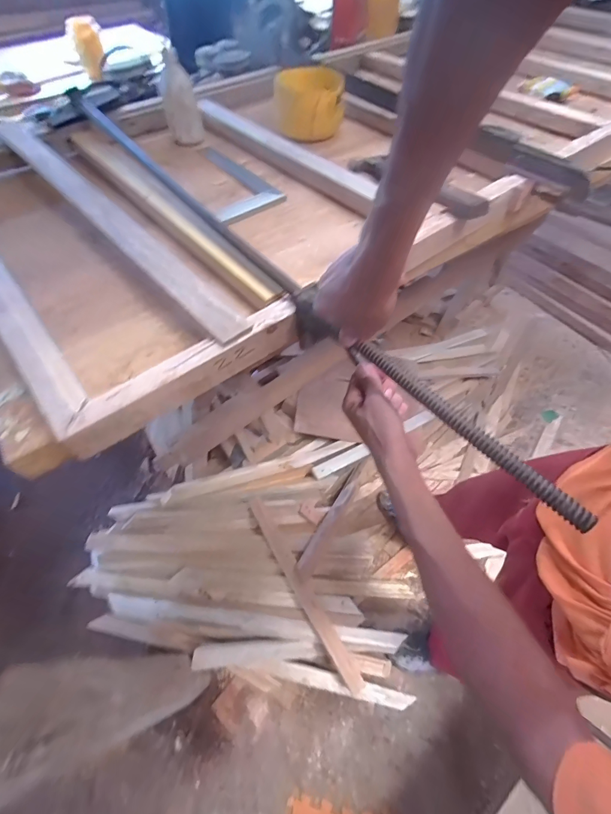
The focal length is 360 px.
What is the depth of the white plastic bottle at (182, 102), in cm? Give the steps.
Endpoints: (166, 47), (190, 146)
Physical size ≈ 23.0 cm
Apparent size = √((190 - 166)² + (146 - 47)²) = 102 px
Depth = focal length × physical size / apparent size = 360 × 23.0 / 102 = 81.2 cm
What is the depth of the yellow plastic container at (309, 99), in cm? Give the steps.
Endpoints: (309, 66), (309, 143)
Physical size ≈ 17.6 cm
Apparent size = 143 - 66 = 77 px
Depth = focal length × physical size / apparent size = 360 × 17.6 / 77 = 82.3 cm
